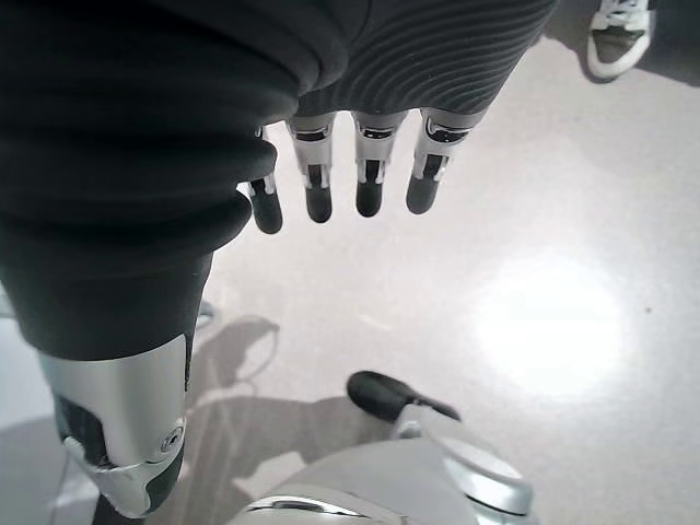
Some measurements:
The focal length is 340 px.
**how far away is the spot at (663, 508) from the camera in this shot
Answer in meters. Round it. Tell me briefly.**
Somewhere near 0.49 metres.

**Does the spot at (447, 199) sit beyond the 0.4 metres mark from the camera? (yes/no)**
yes

**Which of the spot at (552, 439) and the spot at (276, 259) is at the greater distance from the camera? Tell me briefly.**
Probably the spot at (276, 259).

**Taking depth into account, what's the distance between the spot at (276, 259) and the spot at (552, 439), in meters? Round it. Tell me briefly.**
Close to 0.57 metres.

**Tell me how far into the scene the spot at (588, 493) sits, measured from the camera. Answer in meters. Round it. Answer in a sentence.**
That's 0.51 metres.

